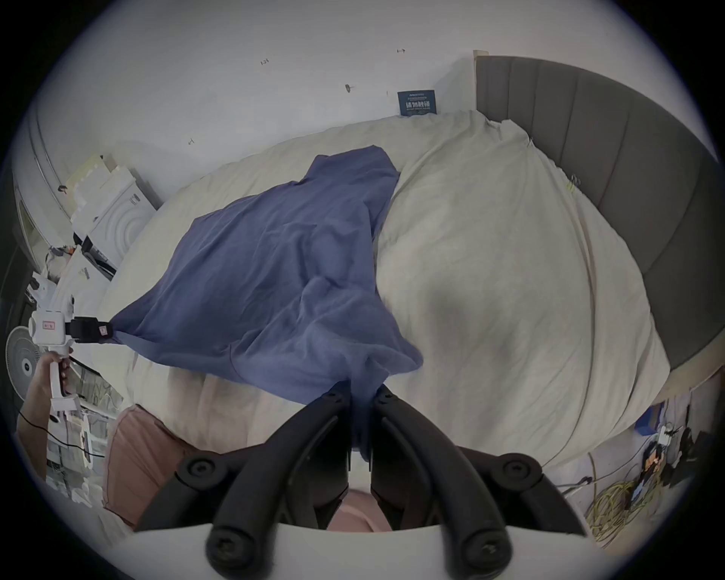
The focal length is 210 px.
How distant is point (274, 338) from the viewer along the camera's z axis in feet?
0.80

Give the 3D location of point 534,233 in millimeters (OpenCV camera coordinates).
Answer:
(261, -87, 251)

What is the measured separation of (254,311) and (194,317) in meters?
0.15

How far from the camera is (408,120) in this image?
0.66 m

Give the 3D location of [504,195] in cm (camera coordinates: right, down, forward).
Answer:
(25.1, -16.8, 30.1)

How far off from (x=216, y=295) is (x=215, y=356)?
123 mm

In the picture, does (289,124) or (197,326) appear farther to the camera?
(289,124)

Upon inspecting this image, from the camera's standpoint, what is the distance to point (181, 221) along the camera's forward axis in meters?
0.61

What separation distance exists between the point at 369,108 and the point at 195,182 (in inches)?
42.32

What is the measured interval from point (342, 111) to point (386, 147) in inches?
22.93

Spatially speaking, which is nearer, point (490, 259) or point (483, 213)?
point (490, 259)

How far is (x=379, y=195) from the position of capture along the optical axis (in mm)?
346

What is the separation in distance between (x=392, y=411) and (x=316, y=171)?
0.48 meters

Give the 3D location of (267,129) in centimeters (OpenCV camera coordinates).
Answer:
(-49.9, -84.0, 84.0)

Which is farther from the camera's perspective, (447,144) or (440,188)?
(447,144)

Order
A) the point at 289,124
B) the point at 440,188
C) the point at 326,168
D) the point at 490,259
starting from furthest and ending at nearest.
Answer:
the point at 289,124 > the point at 326,168 > the point at 440,188 > the point at 490,259

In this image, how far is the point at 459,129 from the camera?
1.630ft

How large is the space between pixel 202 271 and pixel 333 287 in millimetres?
327

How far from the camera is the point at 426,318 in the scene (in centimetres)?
24.1

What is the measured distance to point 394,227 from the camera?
1.049 ft

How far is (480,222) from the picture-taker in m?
0.29

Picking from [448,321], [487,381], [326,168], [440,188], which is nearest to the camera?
[487,381]

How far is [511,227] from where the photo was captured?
267mm
